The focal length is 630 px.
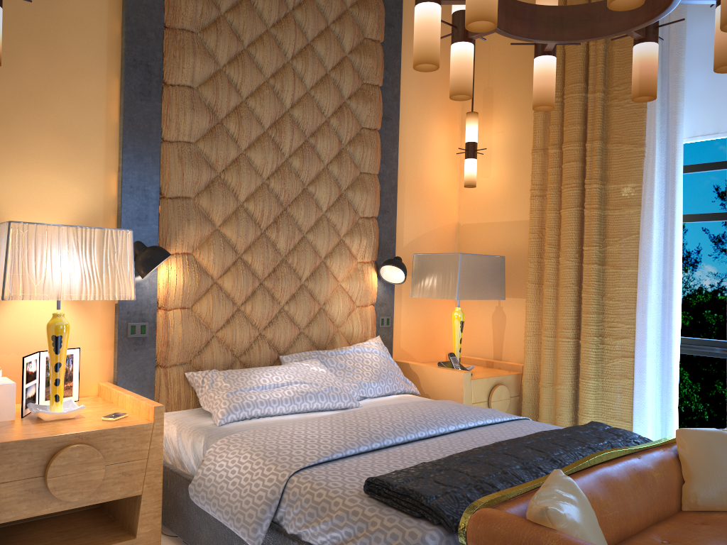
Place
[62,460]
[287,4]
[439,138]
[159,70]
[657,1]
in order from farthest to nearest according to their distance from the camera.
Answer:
[439,138], [287,4], [159,70], [62,460], [657,1]

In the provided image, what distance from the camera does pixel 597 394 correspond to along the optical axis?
380cm

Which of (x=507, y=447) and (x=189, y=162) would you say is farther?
(x=189, y=162)

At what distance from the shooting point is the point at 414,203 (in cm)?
456

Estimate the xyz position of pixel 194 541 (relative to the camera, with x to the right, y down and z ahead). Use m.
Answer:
(-0.74, 1.11, 2.74)

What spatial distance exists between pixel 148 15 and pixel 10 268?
158cm

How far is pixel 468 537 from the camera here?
5.74 ft

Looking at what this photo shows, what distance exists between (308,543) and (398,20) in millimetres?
3499

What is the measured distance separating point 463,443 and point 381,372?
1.20 meters

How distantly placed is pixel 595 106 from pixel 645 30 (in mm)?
1549

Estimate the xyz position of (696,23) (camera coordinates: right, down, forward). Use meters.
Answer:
(1.99, -1.57, 3.77)

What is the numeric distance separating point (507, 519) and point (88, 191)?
2.47m

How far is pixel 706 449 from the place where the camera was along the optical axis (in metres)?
2.46

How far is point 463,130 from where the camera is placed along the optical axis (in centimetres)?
484

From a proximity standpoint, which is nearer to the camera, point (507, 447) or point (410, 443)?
point (507, 447)

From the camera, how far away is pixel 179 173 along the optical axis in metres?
3.27

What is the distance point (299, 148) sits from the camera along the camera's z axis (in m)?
3.80

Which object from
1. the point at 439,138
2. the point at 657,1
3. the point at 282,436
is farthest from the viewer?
the point at 439,138

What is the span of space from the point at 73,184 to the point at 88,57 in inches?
24.5

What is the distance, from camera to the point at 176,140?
329 centimetres

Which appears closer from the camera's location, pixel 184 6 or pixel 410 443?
pixel 410 443

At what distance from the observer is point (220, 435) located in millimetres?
2831

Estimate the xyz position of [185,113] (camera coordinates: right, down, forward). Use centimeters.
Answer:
(-93, -90, 328)
